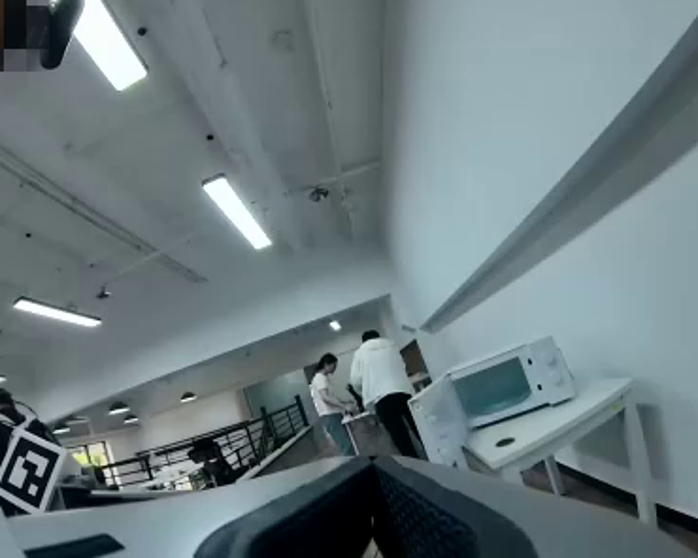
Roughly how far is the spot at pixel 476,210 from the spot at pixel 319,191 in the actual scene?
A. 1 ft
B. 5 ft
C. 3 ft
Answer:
B.
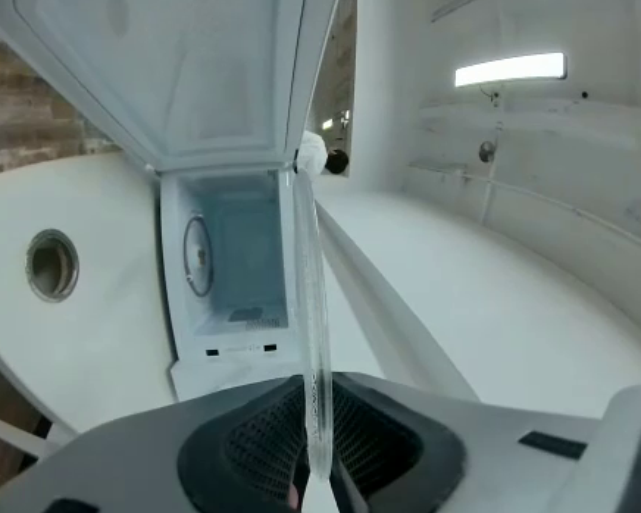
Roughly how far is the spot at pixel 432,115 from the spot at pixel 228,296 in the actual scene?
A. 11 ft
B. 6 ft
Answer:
A.
